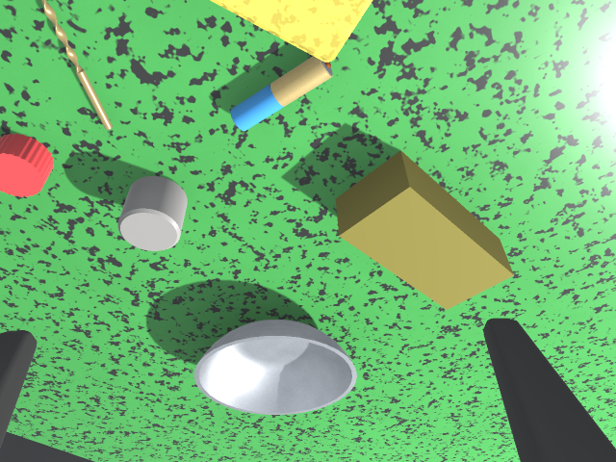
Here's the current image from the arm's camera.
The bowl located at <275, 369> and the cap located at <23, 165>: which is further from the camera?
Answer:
The bowl.
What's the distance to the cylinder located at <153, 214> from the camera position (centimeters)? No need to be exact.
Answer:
22 centimeters.
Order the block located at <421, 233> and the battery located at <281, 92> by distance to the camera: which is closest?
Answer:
The battery.
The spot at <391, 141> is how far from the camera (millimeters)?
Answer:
226 millimeters.
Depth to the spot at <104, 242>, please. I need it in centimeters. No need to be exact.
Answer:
27 centimeters.
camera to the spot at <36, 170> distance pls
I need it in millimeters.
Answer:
216 millimeters.
